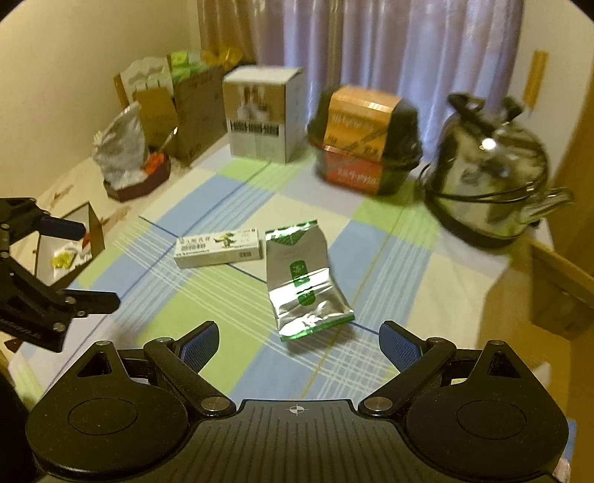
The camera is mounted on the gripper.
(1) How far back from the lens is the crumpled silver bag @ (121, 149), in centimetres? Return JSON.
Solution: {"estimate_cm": 93.8}
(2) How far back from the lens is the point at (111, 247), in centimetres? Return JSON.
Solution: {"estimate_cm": 41.6}
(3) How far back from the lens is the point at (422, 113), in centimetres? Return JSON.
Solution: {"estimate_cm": 120.3}
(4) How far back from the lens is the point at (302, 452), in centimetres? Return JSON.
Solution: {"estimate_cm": 4.3}
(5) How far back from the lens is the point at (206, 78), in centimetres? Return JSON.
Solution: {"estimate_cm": 105.0}
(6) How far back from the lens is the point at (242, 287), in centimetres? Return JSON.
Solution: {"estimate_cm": 37.3}
